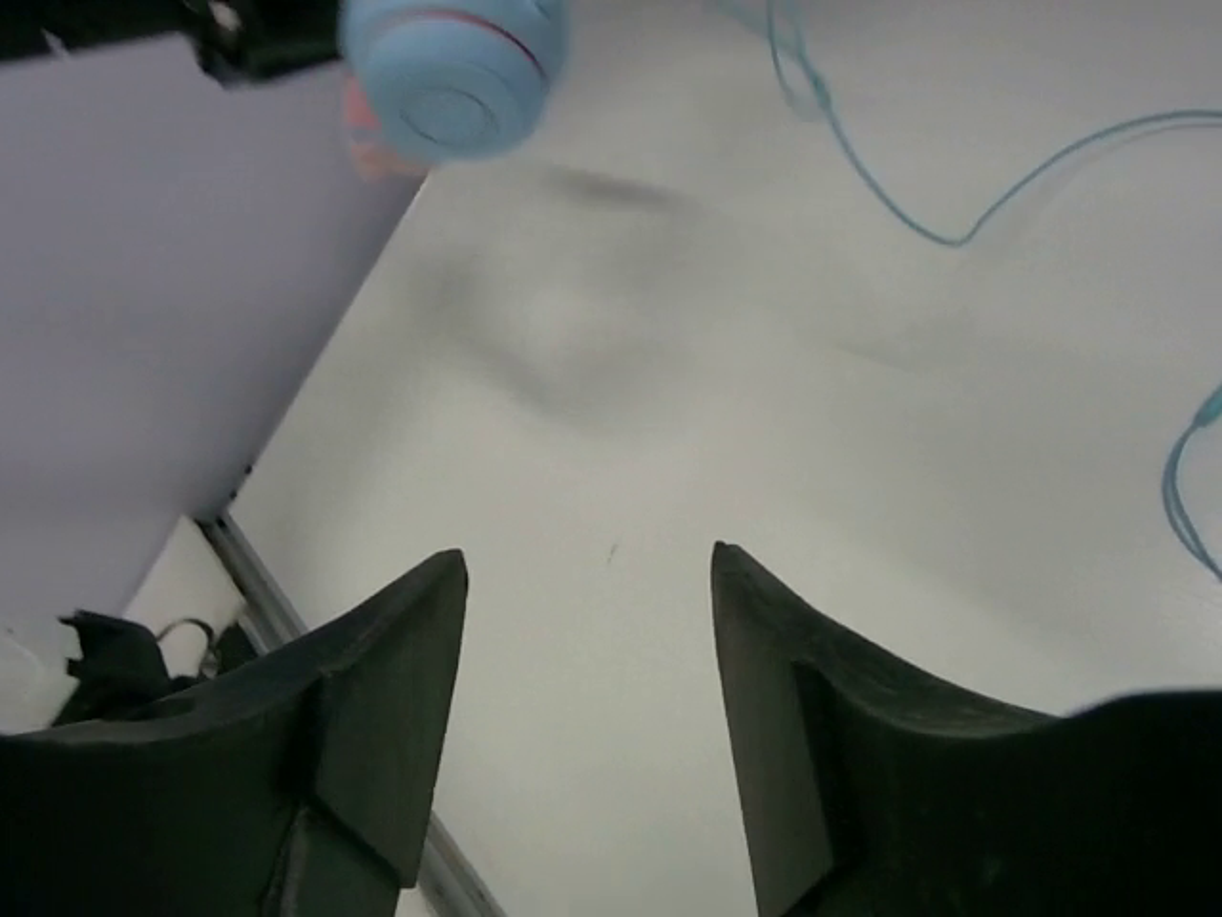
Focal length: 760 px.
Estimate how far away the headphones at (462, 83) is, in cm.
27.0
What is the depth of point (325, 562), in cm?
58.9
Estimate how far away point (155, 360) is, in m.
0.689
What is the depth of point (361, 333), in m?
0.685
